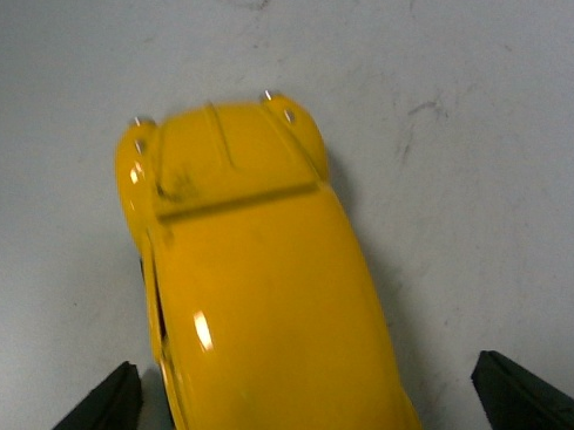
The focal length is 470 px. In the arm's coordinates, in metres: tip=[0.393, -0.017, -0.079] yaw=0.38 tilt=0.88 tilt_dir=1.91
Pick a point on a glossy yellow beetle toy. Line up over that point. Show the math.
Glossy yellow beetle toy: pixel (267, 332)
Spot straight below the gripper: (285, 371)
Offset right in the image ≈ -0.006 m
Offset up in the image ≈ 0.004 m
Image right, in the arm's axes = (cos(yaw), sin(yaw)) = (cos(0.38), sin(0.38)) = (0.929, 0.371)
Image up, in the arm's axes = (-sin(yaw), cos(yaw)) = (-0.371, 0.929)
Move = offset right × image right + offset up × image up = -0.006 × (0.929, 0.371) + 0.004 × (-0.371, 0.929) = (-0.007, 0.001) m
Target = tip + move = (0.393, -0.017) + (-0.007, 0.001) = (0.386, -0.016) m
Length of the move = √((-0.007)² + 0.001²) = 0.007 m
Lined up before moving (within 0.02 m)? 0.007 < 0.02, so yes
